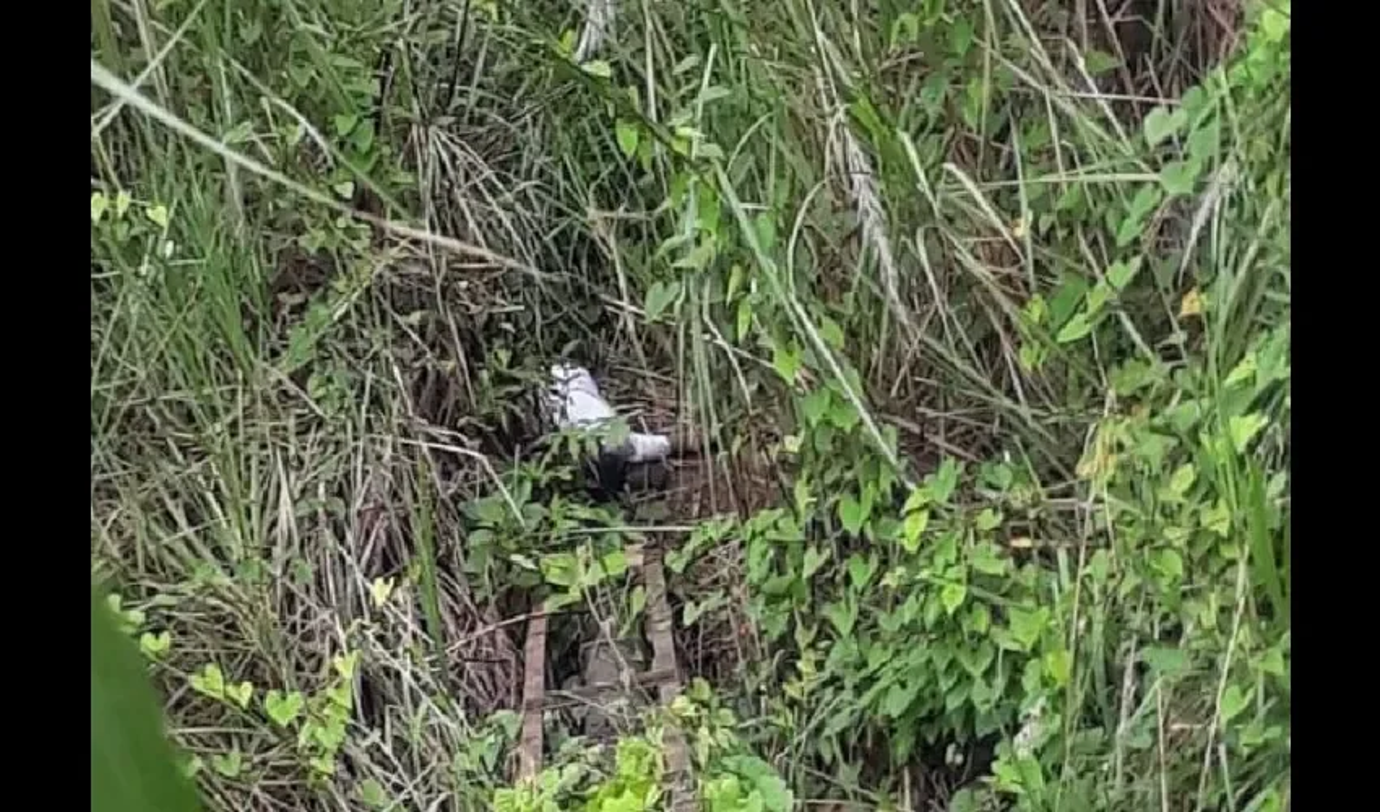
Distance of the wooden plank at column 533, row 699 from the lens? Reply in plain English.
The wooden plank at column 533, row 699 sits 4.7 m from the camera.
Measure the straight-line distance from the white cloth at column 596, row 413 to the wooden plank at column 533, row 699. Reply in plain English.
The estimated distance from the wooden plank at column 533, row 699 to the white cloth at column 596, row 413 is 0.6 m.
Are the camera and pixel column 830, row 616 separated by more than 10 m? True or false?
false
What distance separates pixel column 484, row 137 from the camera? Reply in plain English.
Relative to the camera, pixel column 484, row 137 sits at a depth of 4.7 m.
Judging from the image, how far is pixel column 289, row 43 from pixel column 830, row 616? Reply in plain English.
Pixel column 830, row 616 lies at a distance from pixel column 289, row 43 of about 1.7 m.
